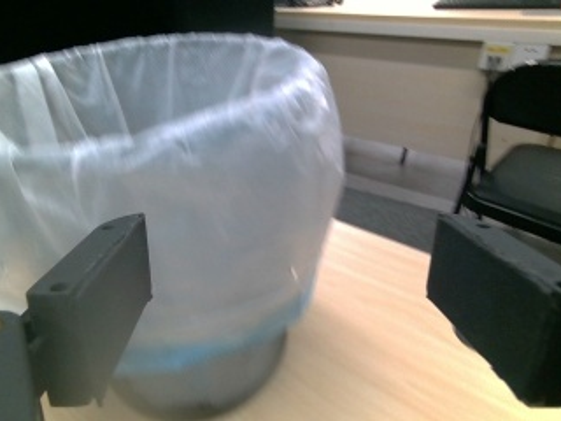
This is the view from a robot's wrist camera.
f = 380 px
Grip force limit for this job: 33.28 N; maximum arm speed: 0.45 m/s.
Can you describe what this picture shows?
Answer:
A bin lined with a translucent plastic bag stands on a light wooden surface between two dark gripper fingers, with a black chair and a desk in the background.
Which of the bag at (x=148, y=176) or point (x=197, y=279) is the shorter distance from the camera?
Answer:
Pretty sure it's the bag at (x=148, y=176).
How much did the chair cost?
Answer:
I can't tell from the photo.
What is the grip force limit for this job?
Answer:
33.28 N
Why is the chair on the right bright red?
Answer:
It isn't red; it's black.
